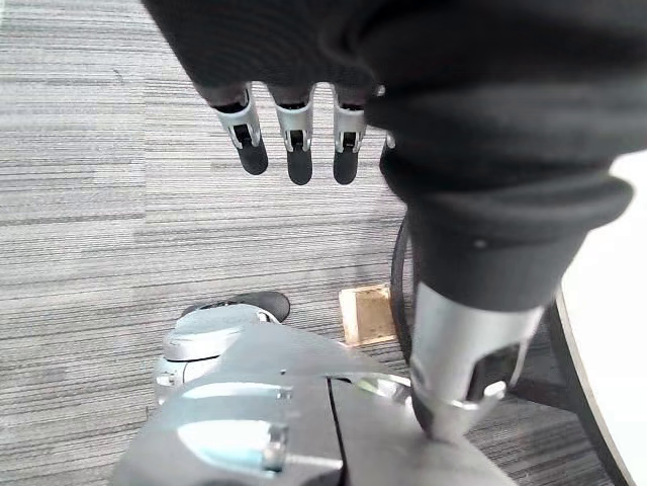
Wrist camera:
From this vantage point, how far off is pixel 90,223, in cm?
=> approx. 52.8 centimeters
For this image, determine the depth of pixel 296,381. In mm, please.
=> approx. 140 millimeters
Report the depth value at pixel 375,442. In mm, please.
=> approx. 96 millimeters
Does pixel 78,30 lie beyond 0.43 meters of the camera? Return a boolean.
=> true
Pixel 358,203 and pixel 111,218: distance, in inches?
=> approx. 17.7 inches
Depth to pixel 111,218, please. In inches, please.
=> approx. 21.1 inches
